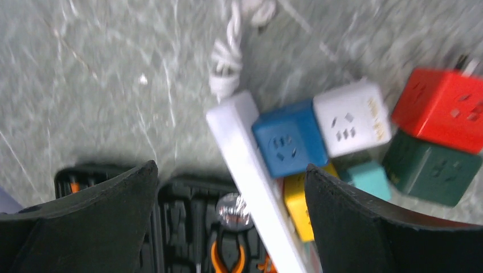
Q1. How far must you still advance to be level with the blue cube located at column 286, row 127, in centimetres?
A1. 7.3

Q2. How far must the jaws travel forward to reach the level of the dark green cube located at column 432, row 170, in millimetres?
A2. 39

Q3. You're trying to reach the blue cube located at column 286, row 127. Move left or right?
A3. right

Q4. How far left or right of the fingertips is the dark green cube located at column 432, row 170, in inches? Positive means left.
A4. -7.2

